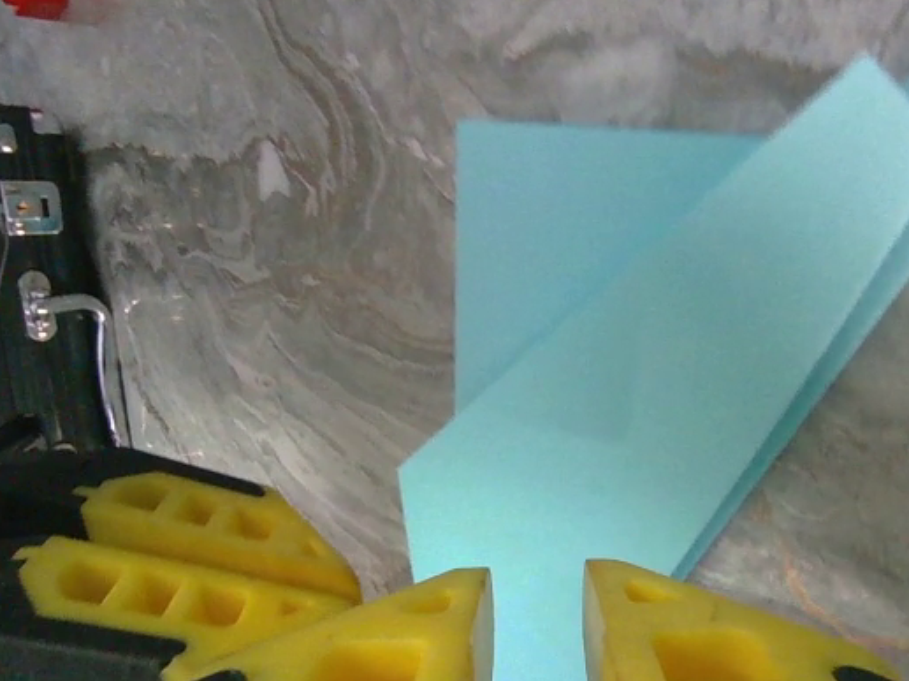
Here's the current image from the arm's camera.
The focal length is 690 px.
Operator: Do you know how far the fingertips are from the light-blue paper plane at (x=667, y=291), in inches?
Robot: It measures 1.9 inches.
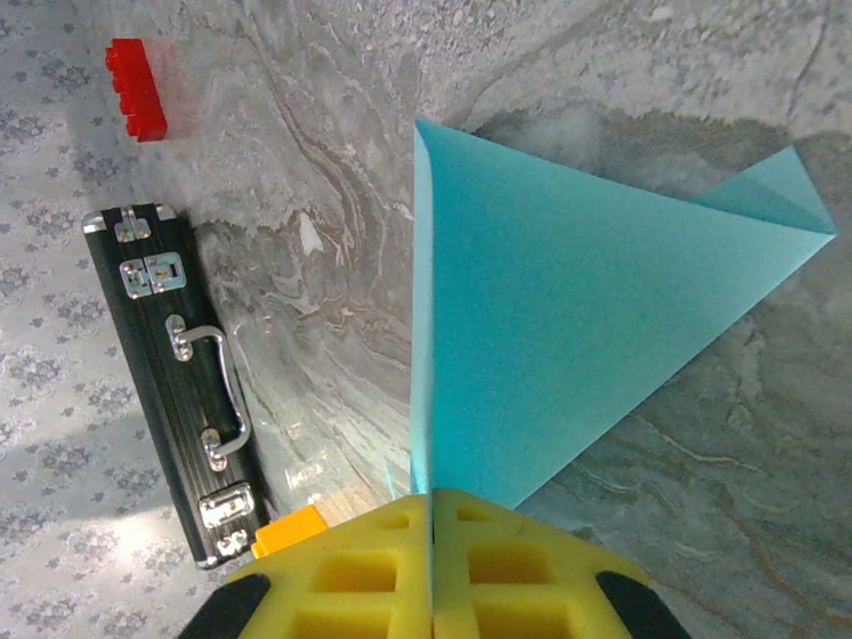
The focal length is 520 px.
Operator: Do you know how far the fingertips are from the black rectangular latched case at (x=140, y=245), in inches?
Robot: It measures 14.5 inches.
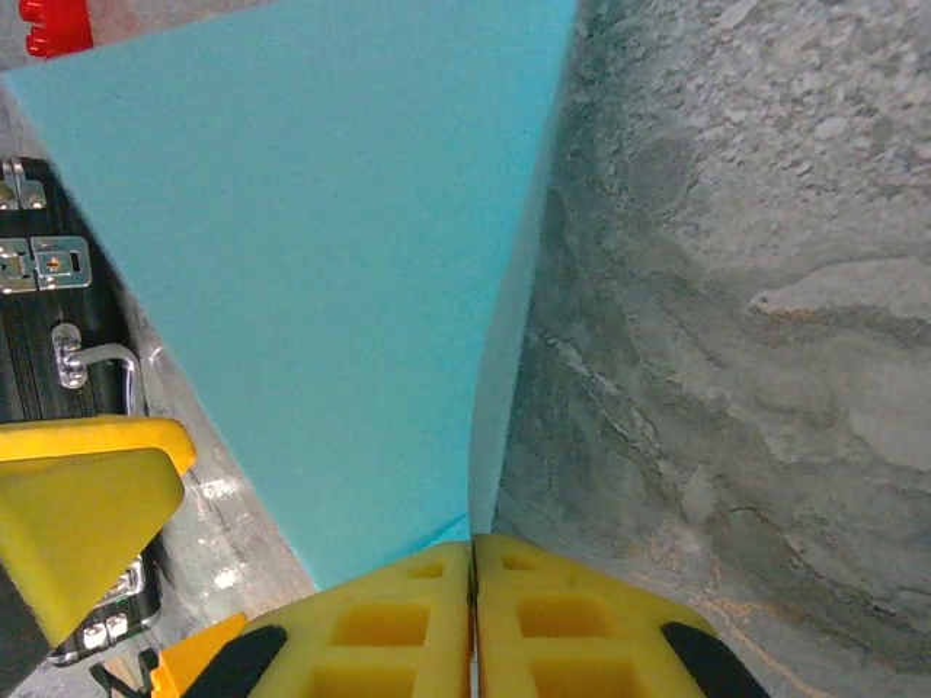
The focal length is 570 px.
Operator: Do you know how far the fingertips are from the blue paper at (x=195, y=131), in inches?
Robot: It measures 3.0 inches.
